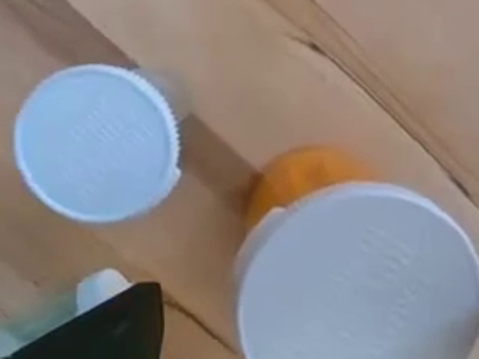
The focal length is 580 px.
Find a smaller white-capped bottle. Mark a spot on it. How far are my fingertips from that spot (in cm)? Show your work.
Where the fingertips would meet: at (342, 302), depth ≈ 10.9 cm
Smaller white-capped bottle: at (99, 144), depth ≈ 9.5 cm
Forward = object depth - fingertip depth = 9.5 - 10.9 = -1.4 cm
Right of the fingertips ≈ -4.1 cm
Down from the fingertips ≈ -2.9 cm
Straight-line distance = √(forward² + right² + down²) = √((-1.4)² + (-4.1)² + (-2.9)²) = 5.2 cm
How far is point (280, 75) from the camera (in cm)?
15.2
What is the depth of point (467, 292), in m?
0.097
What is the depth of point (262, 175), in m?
0.159
